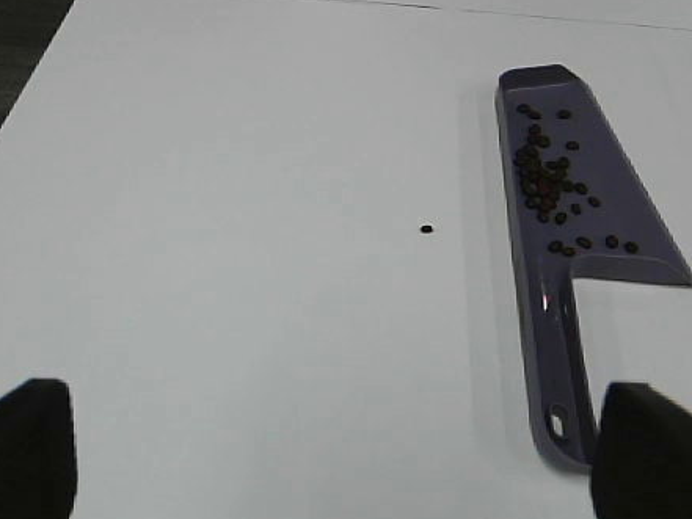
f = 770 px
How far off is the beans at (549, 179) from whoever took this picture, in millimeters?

541 mm.

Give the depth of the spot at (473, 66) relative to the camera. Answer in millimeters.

The camera is 628 mm from the spot at (473, 66).

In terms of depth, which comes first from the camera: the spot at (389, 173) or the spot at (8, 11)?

The spot at (389, 173) is the nearer one.

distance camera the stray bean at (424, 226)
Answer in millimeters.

Close to 503 mm.

